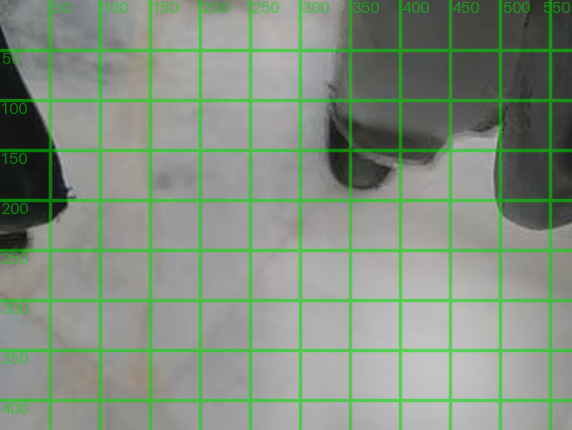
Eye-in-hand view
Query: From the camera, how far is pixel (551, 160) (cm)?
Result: 7.4 cm.
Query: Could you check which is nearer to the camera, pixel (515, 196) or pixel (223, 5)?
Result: Pixel (515, 196).
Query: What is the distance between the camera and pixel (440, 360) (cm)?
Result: 60.1 cm.
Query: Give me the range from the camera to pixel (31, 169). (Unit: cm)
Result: 9.9 cm.
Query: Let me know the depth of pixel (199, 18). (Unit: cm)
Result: 65.3 cm.
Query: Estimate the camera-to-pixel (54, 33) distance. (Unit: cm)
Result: 65.9 cm.
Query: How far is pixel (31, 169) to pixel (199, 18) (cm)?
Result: 58.3 cm.
